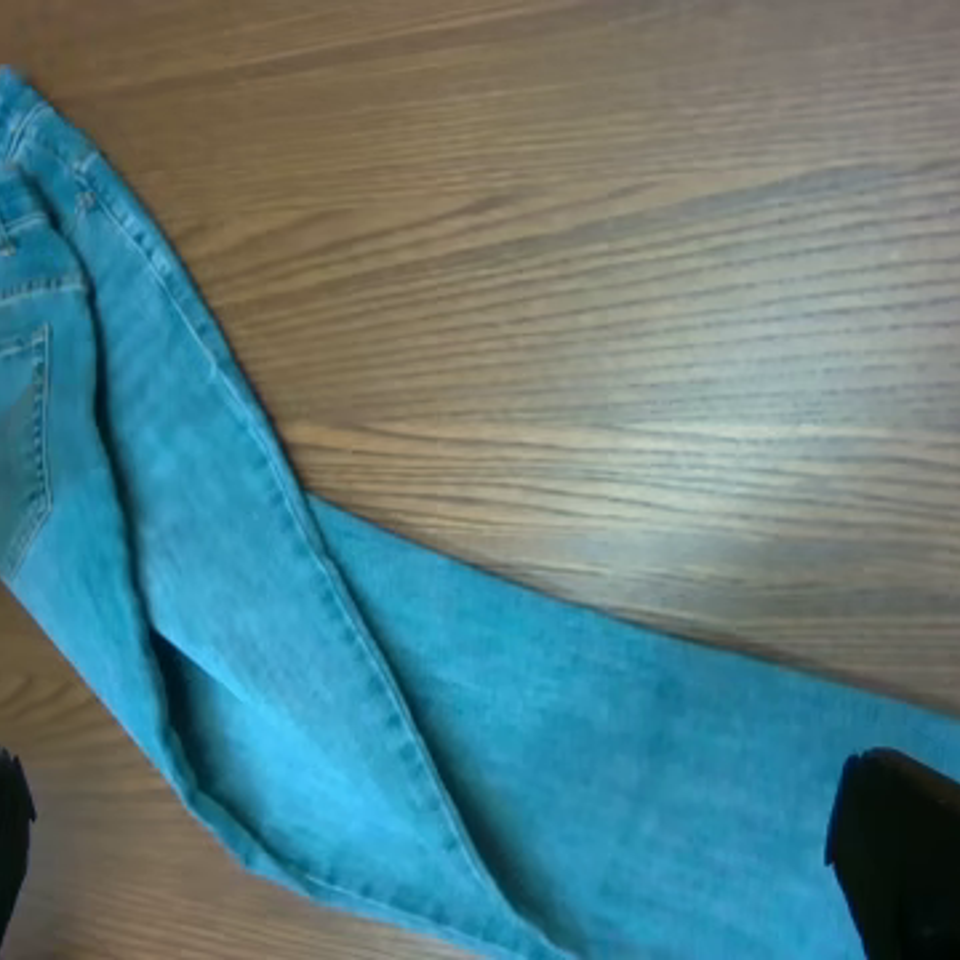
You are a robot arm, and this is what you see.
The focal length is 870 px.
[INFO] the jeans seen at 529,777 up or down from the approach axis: down
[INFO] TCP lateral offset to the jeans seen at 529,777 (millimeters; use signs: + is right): 49
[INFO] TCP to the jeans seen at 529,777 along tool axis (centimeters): 26.4
